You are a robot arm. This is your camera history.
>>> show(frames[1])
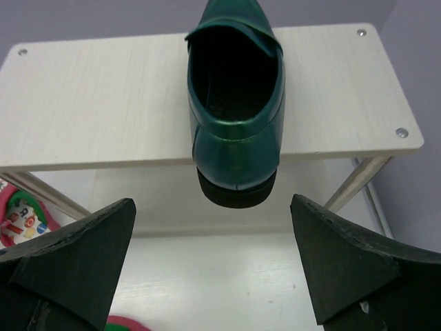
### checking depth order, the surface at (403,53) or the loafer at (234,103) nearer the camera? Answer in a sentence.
Looking at the surface at (403,53) and the loafer at (234,103), the camera sits closer to the loafer at (234,103).

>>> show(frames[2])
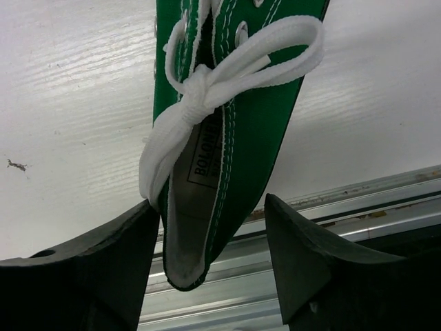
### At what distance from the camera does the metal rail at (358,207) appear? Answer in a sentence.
The camera is separated from the metal rail at (358,207) by 7.6 inches.

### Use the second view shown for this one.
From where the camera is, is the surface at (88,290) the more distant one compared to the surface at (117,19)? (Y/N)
N

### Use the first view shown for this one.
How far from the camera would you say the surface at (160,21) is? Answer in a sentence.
The surface at (160,21) sits 20.4 inches from the camera.

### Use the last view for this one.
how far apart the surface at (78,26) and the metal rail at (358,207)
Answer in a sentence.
Going straight from the surface at (78,26) to the metal rail at (358,207) covers 8.4 inches.

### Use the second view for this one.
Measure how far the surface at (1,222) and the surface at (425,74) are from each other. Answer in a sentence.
Measured in 3D, the distance from the surface at (1,222) to the surface at (425,74) is 11.8 inches.

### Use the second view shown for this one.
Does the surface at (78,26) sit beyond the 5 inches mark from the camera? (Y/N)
Y

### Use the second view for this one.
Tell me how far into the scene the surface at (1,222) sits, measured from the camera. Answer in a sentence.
From the look of it, the surface at (1,222) is 7.9 inches from the camera.

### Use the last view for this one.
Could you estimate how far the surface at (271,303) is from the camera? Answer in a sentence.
The z-distance from the camera to the surface at (271,303) is 8.6 inches.

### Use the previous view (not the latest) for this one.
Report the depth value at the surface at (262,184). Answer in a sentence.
The surface at (262,184) appears at a camera distance of 8.9 inches.

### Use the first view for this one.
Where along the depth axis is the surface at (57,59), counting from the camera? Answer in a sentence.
Measured from the camera, the surface at (57,59) is 14.3 inches away.

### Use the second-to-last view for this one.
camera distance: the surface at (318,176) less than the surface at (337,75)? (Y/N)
N

